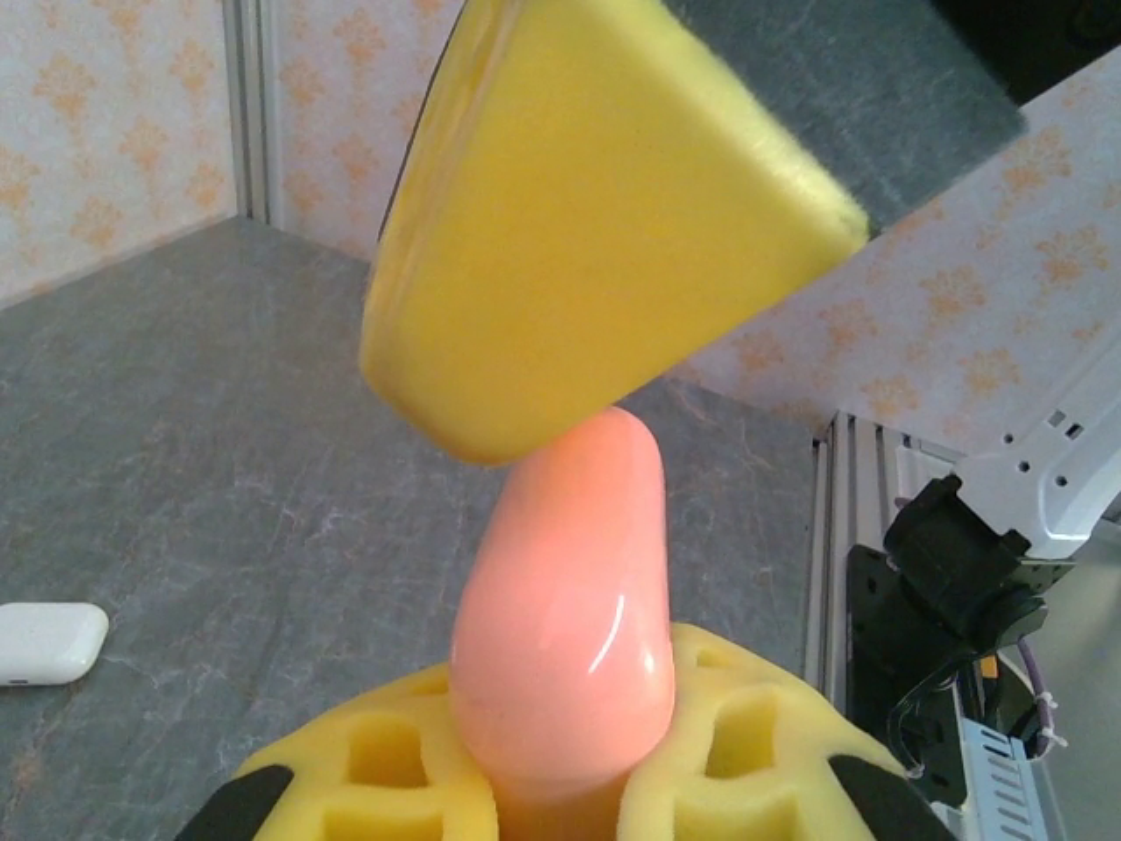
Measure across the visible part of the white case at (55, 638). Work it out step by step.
Physical size ~ 4.4 cm
Endpoints: (55, 603), (55, 685)
Size in pixels = 685 - 603 = 82 px
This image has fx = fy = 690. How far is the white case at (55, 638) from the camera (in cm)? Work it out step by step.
Distance from the camera = focal length * physical size / size in pixels = 690 * 4.4 / 82 = 37.0 cm
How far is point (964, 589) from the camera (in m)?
0.390
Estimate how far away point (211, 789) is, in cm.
33.4
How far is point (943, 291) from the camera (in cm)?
64.5
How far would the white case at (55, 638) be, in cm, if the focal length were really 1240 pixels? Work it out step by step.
Distance from the camera = focal length * physical size / size in pixels = 1240 * 4.4 / 82 = 66.5 cm
